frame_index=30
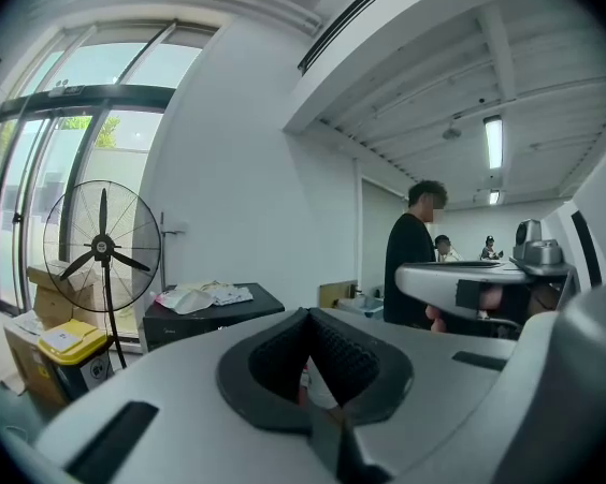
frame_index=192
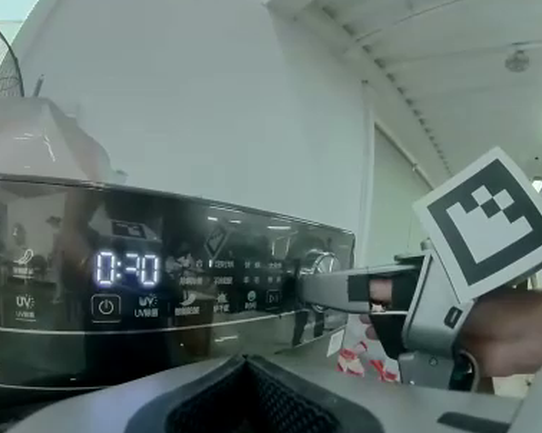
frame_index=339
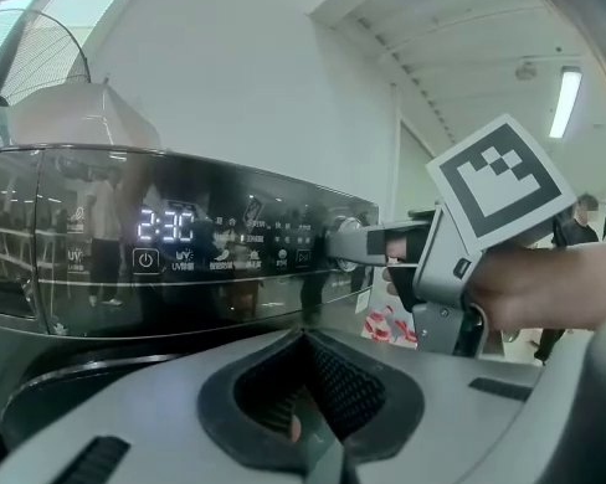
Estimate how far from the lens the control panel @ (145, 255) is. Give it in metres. 0.10 m
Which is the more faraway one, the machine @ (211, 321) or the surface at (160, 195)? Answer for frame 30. the surface at (160, 195)
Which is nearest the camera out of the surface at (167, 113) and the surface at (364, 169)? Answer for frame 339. the surface at (167, 113)
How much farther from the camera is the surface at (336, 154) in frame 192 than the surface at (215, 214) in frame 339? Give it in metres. 1.44 m
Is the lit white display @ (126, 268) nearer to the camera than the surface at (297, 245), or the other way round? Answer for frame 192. the lit white display @ (126, 268)
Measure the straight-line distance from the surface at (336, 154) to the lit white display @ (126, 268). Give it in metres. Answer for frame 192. 1.63 m
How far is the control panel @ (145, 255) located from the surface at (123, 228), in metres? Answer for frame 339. 0.02 m
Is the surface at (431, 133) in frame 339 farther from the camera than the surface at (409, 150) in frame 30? yes
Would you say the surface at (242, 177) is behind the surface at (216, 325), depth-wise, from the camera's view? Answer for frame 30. yes
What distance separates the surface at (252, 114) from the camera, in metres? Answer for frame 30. 1.31 m
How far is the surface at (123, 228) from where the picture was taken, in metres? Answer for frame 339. 0.09 m
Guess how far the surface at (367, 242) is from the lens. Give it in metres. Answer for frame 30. 2.49 m
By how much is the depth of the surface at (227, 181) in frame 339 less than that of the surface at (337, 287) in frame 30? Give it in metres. 1.77 m
